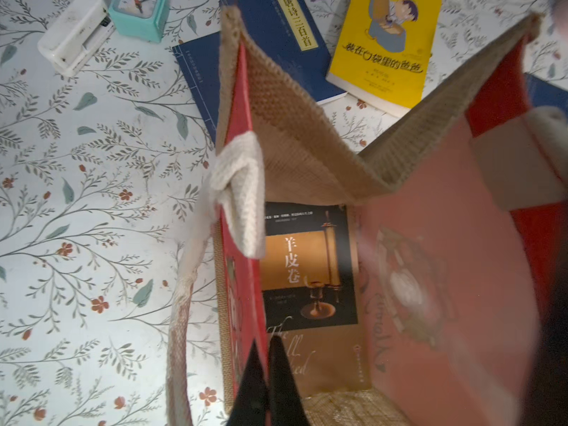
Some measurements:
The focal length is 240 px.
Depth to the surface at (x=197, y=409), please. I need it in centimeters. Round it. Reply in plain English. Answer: Along the camera's viewing axis, the surface at (x=197, y=409) is 27 centimetres out.
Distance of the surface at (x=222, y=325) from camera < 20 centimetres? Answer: No
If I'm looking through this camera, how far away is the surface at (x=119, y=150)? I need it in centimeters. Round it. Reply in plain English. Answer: From where the picture was taken, the surface at (x=119, y=150) is about 30 centimetres away.
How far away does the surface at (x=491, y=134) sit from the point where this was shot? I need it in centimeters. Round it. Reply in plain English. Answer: The distance between the camera and the surface at (x=491, y=134) comes out to 13 centimetres.
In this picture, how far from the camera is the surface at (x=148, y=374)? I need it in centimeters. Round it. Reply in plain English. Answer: From the lens, the surface at (x=148, y=374) is about 26 centimetres away.
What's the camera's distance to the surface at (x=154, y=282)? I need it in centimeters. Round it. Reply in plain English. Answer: From the lens, the surface at (x=154, y=282) is about 28 centimetres away.
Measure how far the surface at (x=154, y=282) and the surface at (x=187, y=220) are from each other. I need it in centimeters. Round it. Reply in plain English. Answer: The direct distance between the surface at (x=154, y=282) and the surface at (x=187, y=220) works out to 8 centimetres.
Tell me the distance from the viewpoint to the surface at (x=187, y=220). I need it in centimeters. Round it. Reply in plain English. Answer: The depth of the surface at (x=187, y=220) is 30 centimetres.
